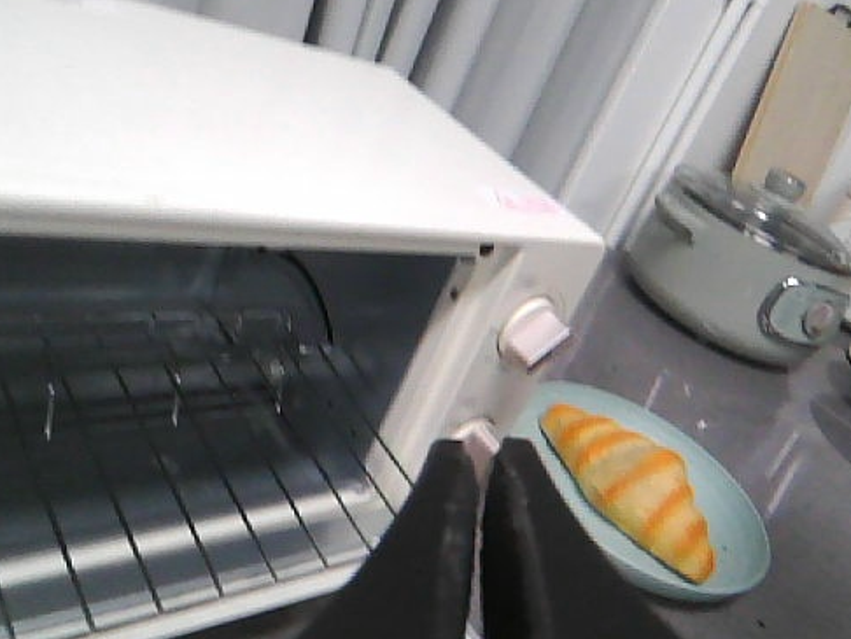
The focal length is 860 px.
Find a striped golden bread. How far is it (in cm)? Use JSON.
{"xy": [631, 477], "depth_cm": 57.2}
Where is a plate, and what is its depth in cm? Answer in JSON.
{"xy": [739, 538], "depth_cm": 61.8}
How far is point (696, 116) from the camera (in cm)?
104.9
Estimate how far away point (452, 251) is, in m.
0.359
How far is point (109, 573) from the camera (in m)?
0.344
